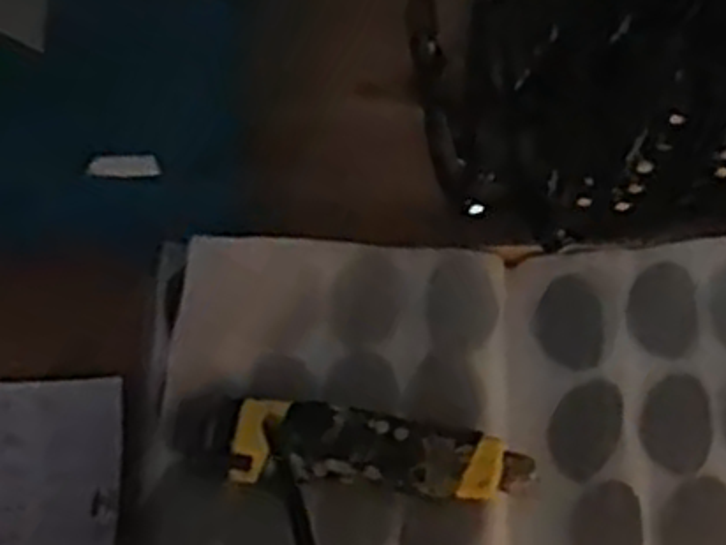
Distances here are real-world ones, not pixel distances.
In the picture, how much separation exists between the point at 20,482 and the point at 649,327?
1.057 ft

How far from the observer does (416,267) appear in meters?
0.63

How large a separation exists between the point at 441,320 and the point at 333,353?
0.181ft

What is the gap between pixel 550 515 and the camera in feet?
1.89

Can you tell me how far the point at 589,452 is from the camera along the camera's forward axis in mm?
584

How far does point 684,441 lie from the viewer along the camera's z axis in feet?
1.91

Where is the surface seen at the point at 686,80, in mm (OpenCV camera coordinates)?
(168, -98, 638)

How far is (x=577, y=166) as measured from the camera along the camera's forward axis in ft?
2.14

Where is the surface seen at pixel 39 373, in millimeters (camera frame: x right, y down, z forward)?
(-167, 55, 676)

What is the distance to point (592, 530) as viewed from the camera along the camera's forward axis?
0.57 meters

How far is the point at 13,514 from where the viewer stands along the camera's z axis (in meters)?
0.63

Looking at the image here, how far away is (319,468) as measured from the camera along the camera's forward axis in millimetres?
577

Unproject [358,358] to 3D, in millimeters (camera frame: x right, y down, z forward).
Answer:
(-1, 43, 616)

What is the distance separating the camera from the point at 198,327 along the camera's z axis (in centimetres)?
58.7
